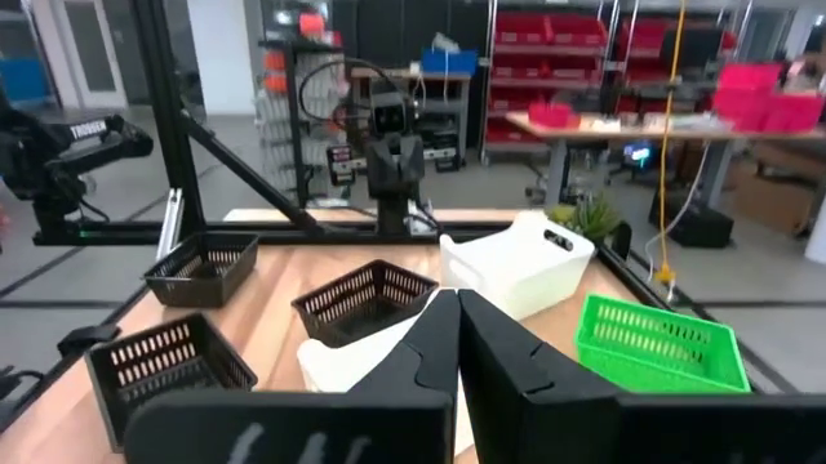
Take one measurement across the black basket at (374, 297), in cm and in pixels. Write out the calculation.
True size ~ 15.7 cm
Opposite edges: (308, 330), (417, 275)
Apparent size = sqrt((417 - 308)**2 + (330 - 275)**2) = 122 px
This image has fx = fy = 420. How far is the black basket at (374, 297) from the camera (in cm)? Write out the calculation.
Depth = focal length * true size / apparent size = 420 * 15.7 / 122 = 54.0 cm
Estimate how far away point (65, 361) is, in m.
0.47
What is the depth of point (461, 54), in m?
4.08
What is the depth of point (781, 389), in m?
1.52
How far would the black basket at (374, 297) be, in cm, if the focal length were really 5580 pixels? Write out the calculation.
Depth = focal length * true size / apparent size = 5580 * 15.7 / 122 = 718.1 cm
